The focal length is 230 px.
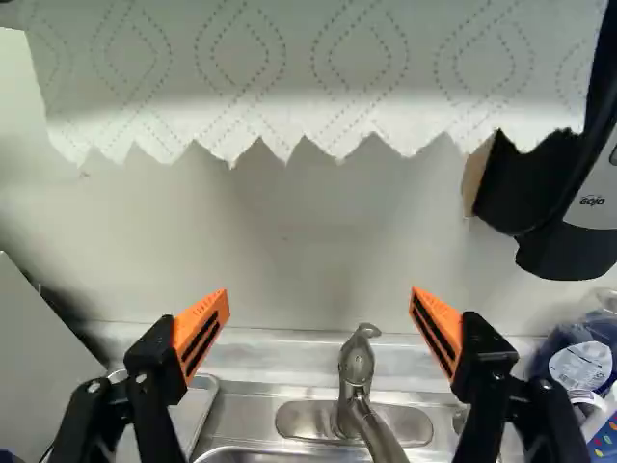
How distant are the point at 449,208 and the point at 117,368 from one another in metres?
0.67

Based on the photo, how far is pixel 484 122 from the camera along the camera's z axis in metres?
0.08

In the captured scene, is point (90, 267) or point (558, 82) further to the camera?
point (90, 267)

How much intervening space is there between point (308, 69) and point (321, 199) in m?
0.22

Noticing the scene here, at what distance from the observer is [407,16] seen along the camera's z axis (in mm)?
71

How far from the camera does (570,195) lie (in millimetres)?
185

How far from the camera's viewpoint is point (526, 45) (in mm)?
71

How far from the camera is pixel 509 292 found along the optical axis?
0.36 m

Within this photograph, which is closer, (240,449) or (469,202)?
(469,202)

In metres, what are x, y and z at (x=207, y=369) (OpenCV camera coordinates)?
(-0.224, 0.262, 0.470)

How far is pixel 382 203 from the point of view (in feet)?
0.98

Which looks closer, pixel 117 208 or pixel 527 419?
pixel 527 419

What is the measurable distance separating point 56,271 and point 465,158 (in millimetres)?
679

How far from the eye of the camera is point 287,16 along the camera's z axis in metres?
0.07

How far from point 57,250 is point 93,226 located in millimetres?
109

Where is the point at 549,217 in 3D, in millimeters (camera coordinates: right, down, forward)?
(208, -22, 202)

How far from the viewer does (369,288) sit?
377 mm

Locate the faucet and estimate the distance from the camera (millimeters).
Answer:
(358, 382), 296 millimeters
